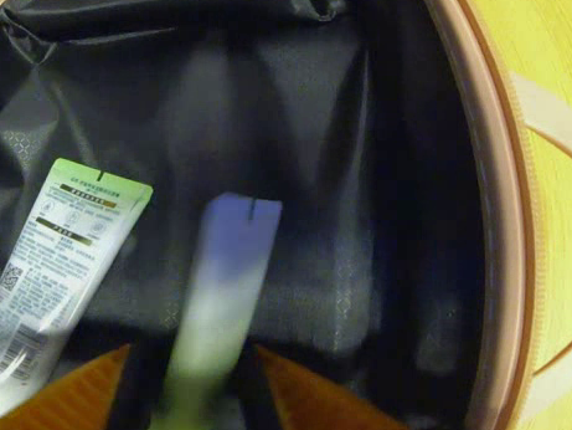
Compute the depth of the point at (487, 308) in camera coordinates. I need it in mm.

104

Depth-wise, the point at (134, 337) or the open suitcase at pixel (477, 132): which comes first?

open suitcase at pixel (477, 132)

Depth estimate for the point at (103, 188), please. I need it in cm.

16.3

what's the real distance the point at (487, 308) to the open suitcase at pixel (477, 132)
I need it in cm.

5.7

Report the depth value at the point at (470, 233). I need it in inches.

4.5

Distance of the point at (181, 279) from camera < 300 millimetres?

yes

